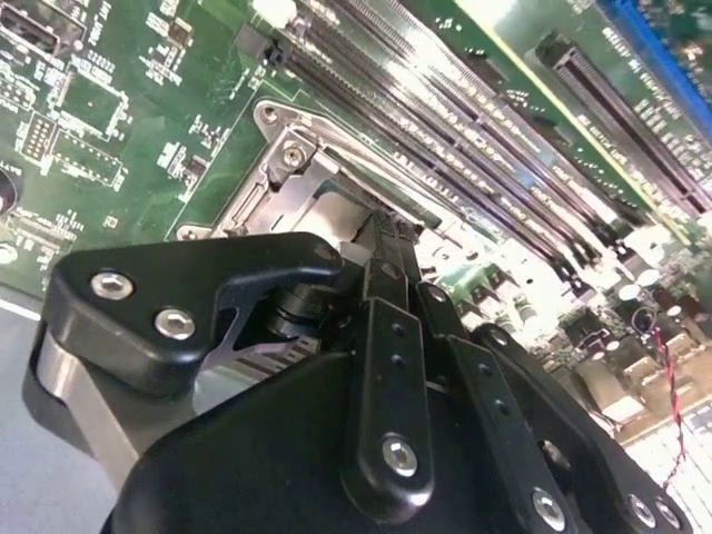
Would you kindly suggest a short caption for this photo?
Black robotic hand reaching over a circuit board
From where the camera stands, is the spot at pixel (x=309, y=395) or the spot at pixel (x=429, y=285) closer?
the spot at pixel (x=309, y=395)
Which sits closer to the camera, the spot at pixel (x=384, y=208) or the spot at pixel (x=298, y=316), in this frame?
the spot at pixel (x=298, y=316)
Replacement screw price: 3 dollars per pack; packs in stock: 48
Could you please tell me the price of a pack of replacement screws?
3 dollars
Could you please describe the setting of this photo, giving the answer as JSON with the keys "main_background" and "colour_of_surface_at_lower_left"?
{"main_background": "green circuit board", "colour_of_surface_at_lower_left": "grey"}
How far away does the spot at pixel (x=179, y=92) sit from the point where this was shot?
about 134 mm
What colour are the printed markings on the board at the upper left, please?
White
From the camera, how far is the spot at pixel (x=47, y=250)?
about 164 mm
